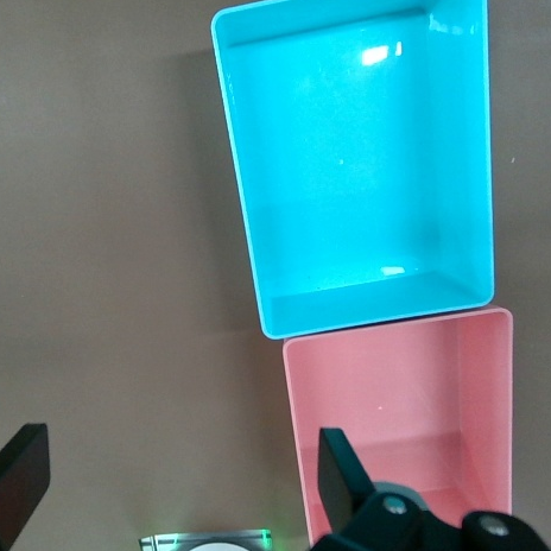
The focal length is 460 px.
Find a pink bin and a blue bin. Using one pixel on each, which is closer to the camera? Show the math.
Pink bin: at (417, 390), depth: about 60.5 cm
Blue bin: at (355, 83), depth: about 51.1 cm
Compare the depths: 51.1 < 60.5
Closer to the camera: blue bin
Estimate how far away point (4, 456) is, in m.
0.126
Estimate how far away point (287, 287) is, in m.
0.575
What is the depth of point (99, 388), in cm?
61.8
